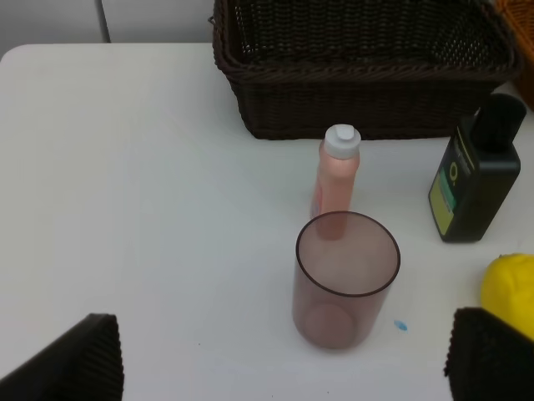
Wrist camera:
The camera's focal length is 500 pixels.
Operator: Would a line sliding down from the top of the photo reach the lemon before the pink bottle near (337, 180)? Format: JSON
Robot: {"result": "no"}
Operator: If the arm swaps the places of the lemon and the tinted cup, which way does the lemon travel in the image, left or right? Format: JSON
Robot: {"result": "left"}
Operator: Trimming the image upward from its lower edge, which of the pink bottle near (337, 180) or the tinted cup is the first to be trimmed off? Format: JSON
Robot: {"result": "the tinted cup"}
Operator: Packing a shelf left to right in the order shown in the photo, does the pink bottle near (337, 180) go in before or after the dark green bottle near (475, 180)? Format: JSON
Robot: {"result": "before"}
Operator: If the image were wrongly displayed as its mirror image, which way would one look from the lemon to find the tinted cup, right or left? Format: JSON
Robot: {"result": "right"}
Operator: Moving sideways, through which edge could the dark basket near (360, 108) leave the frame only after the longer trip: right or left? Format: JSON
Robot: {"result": "left"}
